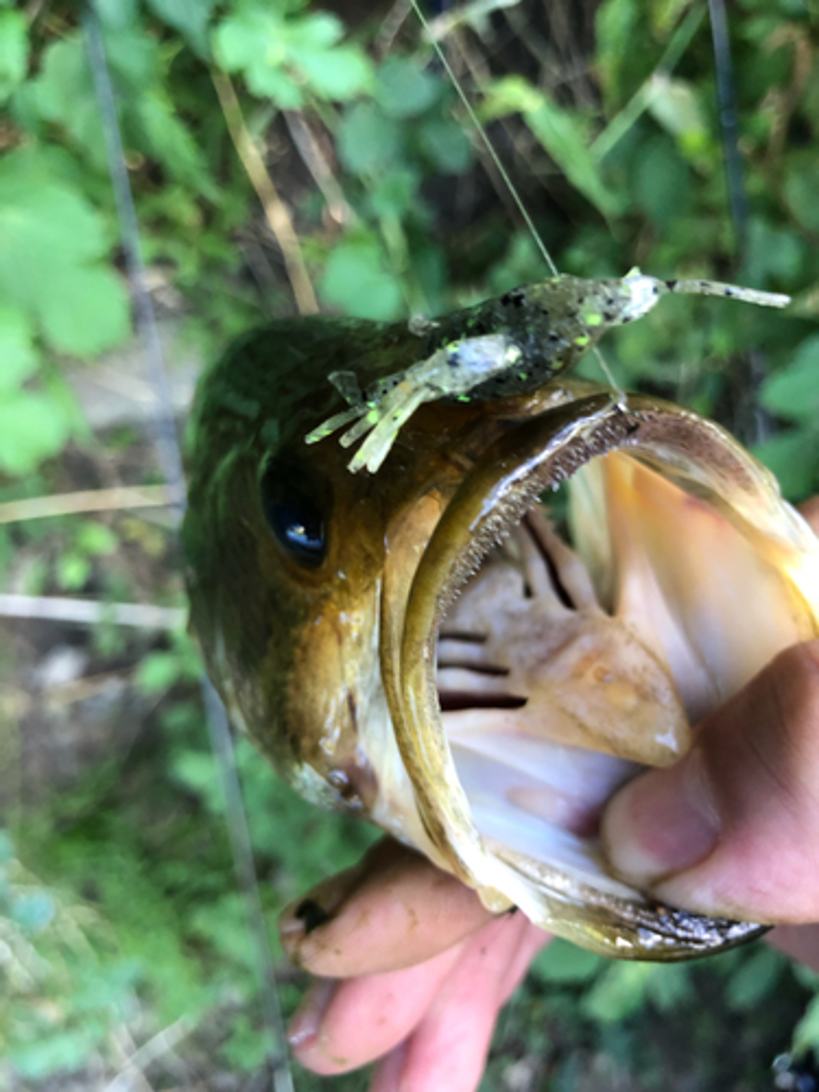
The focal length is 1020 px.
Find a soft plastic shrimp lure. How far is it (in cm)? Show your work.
Location: (503, 350)
Edge pixels: (306, 437), (787, 298)
Span in the image = √((787 - 306)² + (437 - 298)²) = 501 px
Real span ≈ 6.4 cm
Distance from the camera = focal length · real span / span in the image = 1020 · 6.4 / 501 = 13.0 cm
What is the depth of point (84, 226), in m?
0.271
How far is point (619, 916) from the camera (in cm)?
16.5
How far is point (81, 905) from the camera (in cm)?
39.0
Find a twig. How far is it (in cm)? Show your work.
Location: (267, 195)
Edge pixels: (217, 73), (313, 313)
Span in the image = √((313 - 217)² + (313 - 73)²) = 258 px
Real span ≈ 9.2 cm
Distance from the camera = focal length · real span / span in the image = 1020 · 9.2 / 258 = 36.4 cm
